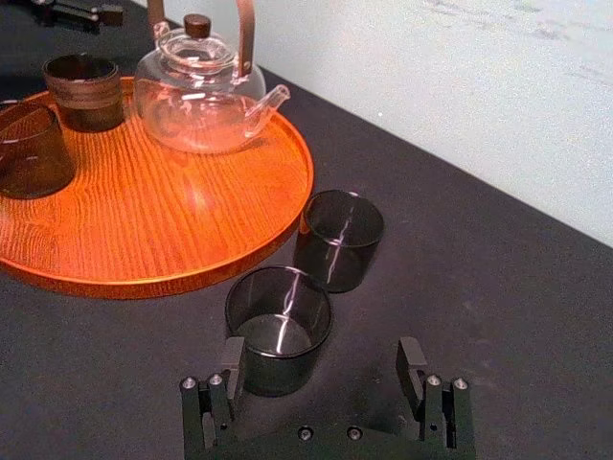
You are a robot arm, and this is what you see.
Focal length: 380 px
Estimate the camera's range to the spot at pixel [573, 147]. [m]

Maybe 0.396 m.

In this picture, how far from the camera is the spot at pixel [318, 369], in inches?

Around 10.3 in.

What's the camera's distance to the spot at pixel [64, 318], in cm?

It's about 25.8 cm away.

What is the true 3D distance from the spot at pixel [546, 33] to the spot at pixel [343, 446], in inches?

Just about 16.5 in.

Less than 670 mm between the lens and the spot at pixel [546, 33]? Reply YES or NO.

YES

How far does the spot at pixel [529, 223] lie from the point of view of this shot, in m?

About 0.415 m.

